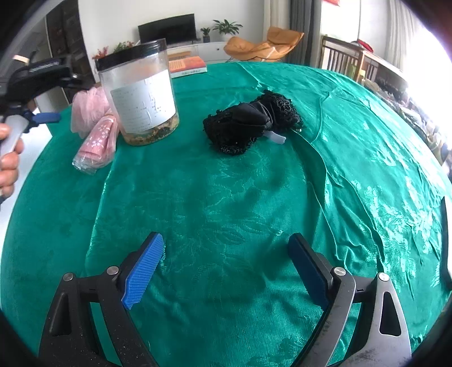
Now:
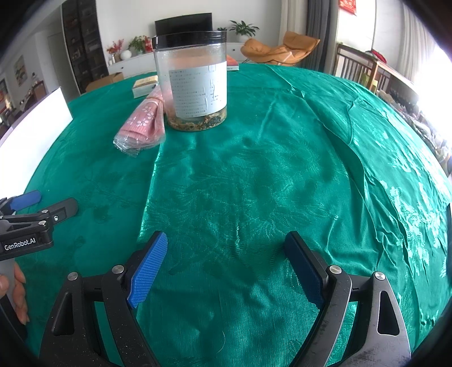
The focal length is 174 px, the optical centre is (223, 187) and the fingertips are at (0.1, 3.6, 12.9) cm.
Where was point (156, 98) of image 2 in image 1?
[112, 115]
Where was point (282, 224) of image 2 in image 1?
[210, 241]
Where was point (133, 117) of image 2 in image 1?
[90, 138]
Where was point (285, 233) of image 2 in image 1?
[211, 252]
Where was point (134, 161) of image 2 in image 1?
[92, 180]
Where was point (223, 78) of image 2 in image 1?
[167, 87]
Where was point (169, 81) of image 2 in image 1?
[112, 100]
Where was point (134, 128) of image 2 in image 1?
[89, 149]
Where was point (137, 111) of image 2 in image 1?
[93, 131]
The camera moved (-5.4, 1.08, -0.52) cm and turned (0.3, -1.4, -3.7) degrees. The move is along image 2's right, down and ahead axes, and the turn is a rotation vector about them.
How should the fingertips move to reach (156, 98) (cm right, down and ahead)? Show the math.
Match in image 1: (112, 115)
Lens distortion: too large to triangulate
Depth by eye ≈ 20.5 cm
Right of the camera ≈ -9.2 cm
Down from the camera ≈ -12.2 cm
From the fingertips = (right, down, depth) − fingertips = (-9.2, -12.2, 20.5) − (0.1, 3.6, 12.9) = (-9.3, -15.8, 7.6) cm
Between the fingers? no
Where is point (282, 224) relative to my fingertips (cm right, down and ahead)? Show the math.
Match in image 1: (210, 241)
Lens distortion: small
With the camera's turn undone = (210, 241) rotated by (-0.3, 1.4, 3.7) degrees = (211, 241)
Disparity in x = 211 − 282 = -71 px
Pixels from centre = 211 − 223 = -12 px
Depth = (focal length × move right − pixels from centre × move ahead) ÷ disparity = (174 × (-5.4) − (-12) × (-0.52)) ÷ (-71) = (-939.6 − 6.24) ÷ (-71) = -945.84 ÷ (-71) = 13.3 cm
Right of the camera ≈ 4.8 cm
Down from the camera ≈ 3.0 cm
From the fingertips = (right, down, depth) − fingertips = (4.8, 3.0, 13.3) − (0.1, 3.6, 12.9) = (4.7, -0.6, 0.4) cm
Between the fingers? maybe
